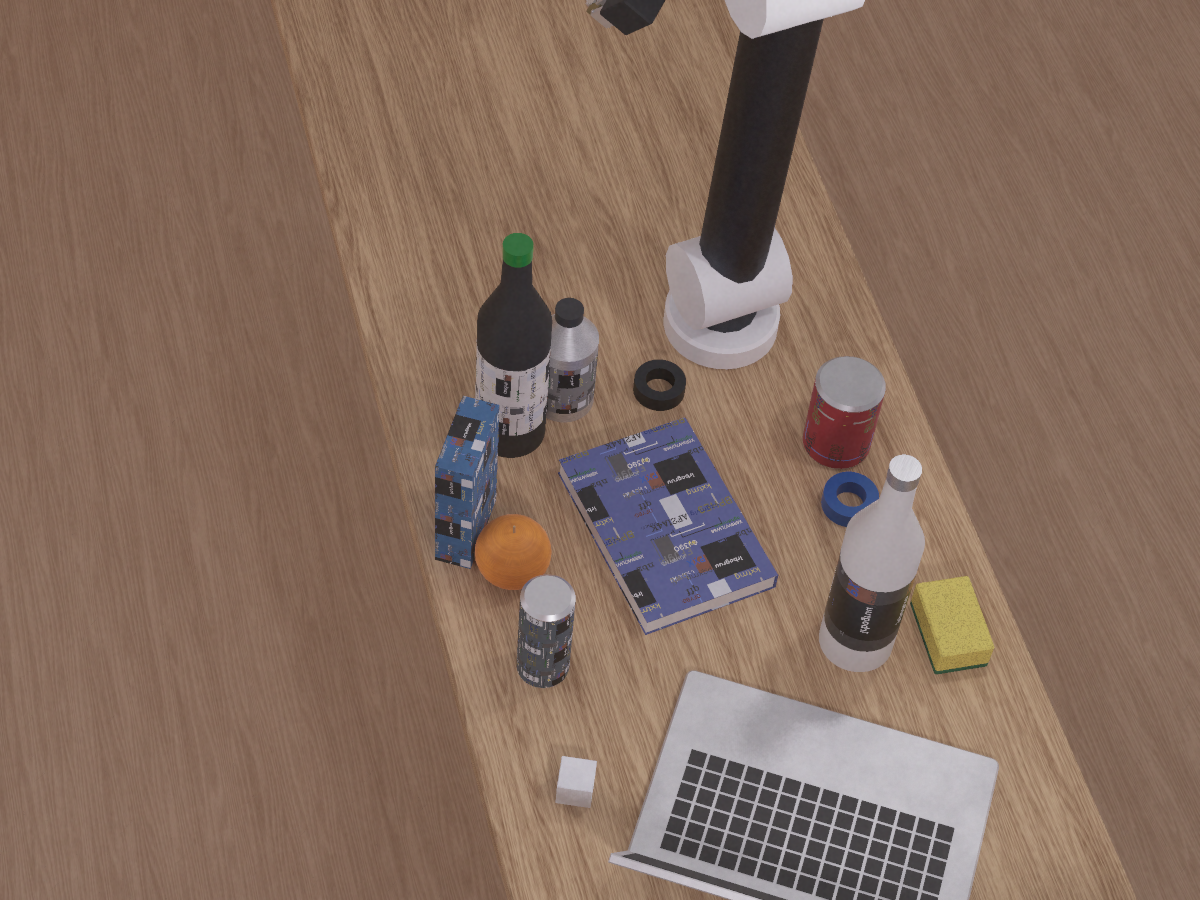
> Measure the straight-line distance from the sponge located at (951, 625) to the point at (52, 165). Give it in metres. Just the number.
1.90
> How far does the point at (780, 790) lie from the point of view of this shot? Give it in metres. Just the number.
2.16
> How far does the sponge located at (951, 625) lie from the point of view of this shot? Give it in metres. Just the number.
2.25
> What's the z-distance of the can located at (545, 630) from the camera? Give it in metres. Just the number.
2.13
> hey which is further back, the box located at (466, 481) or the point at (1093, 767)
point at (1093, 767)
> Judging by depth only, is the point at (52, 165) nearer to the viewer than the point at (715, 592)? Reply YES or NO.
NO
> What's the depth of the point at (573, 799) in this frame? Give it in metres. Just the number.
2.14
